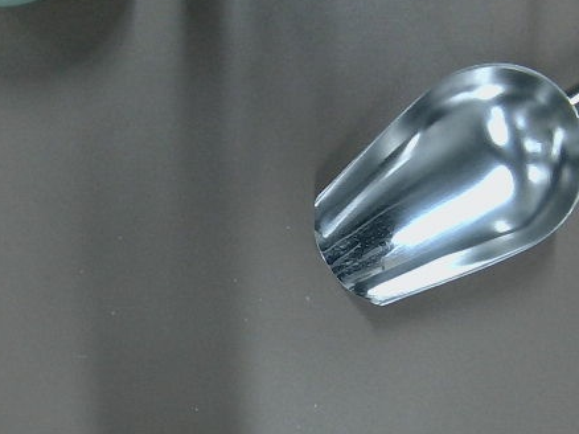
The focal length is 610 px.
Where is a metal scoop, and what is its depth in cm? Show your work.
Pixel: (472, 176)
Edges: (495, 65), (569, 213)
Apparent size = √((569 − 495)² + (213 − 65)²) = 165 px
Physical size ≈ 8.5 cm
Distance from the camera = focal length × physical size ÷ apparent size = 610 × 8.5 ÷ 165 = 31.4 cm
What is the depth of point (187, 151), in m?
0.356
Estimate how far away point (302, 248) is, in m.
0.357
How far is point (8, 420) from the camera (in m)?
0.367
